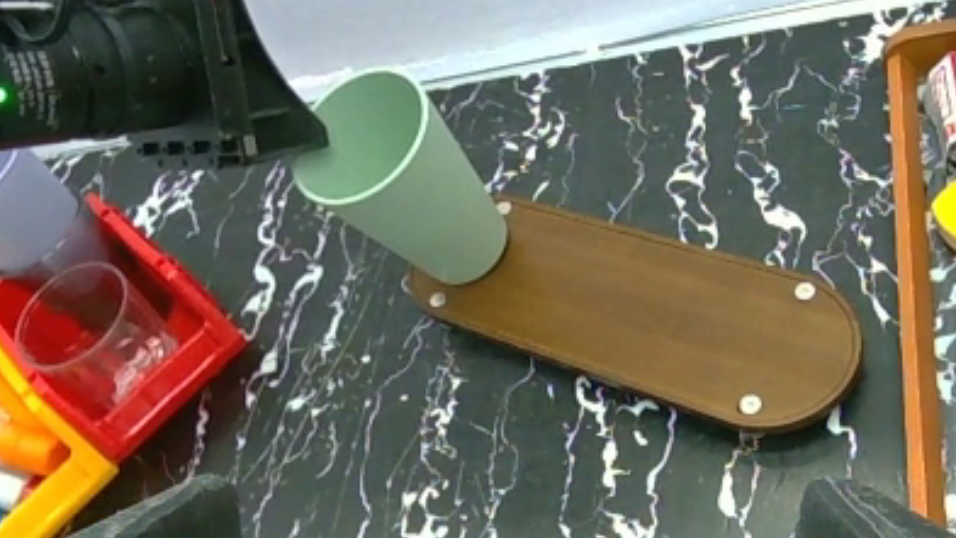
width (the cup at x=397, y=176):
7.6 centimeters
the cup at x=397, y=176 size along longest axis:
13.7 centimeters
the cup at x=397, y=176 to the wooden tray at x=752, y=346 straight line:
21.4 centimeters
